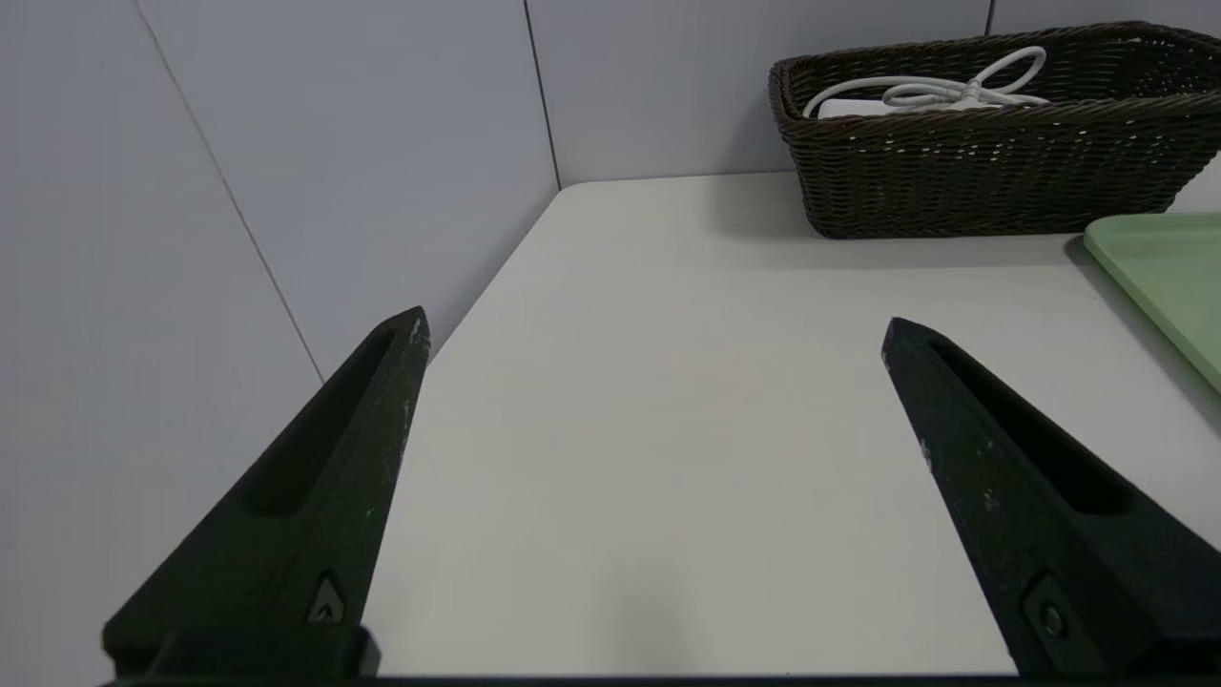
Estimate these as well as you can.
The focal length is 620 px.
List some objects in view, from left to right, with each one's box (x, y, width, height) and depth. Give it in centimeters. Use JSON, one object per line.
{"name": "dark brown wicker basket", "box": [769, 22, 452, 217], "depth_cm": 35.4}
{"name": "white cable", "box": [802, 46, 246, 72], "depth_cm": 48.6}
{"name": "white power strip", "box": [817, 98, 87, 21], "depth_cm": 51.6}
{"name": "green tray", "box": [1085, 213, 136, 178], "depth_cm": 37.9}

